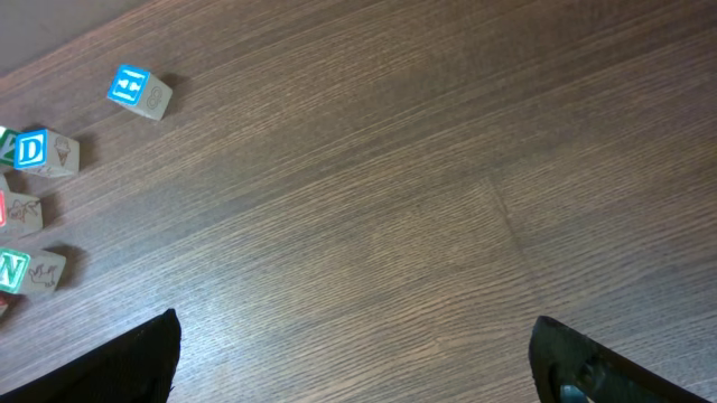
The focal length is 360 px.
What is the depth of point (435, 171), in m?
0.268
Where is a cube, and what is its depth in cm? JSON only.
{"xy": [140, 93], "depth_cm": 28.6}
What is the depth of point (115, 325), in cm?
28.2
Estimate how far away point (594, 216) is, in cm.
24.5
